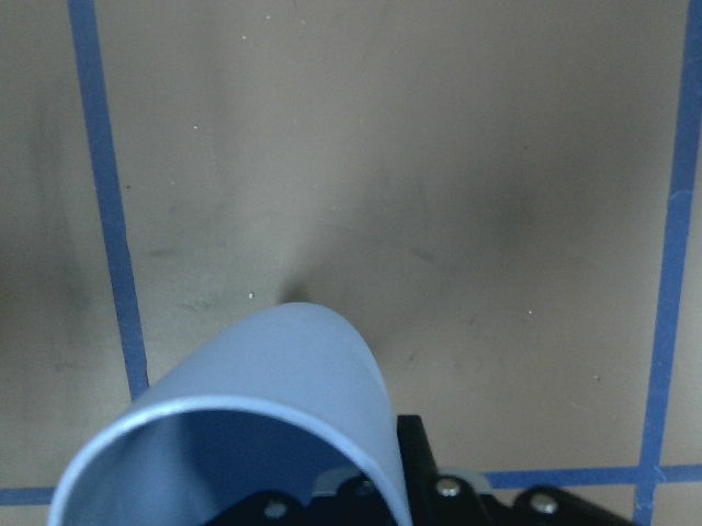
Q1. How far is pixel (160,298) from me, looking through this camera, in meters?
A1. 0.220 meters

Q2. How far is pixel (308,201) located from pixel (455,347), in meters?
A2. 0.091 meters

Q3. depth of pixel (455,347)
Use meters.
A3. 0.226 meters

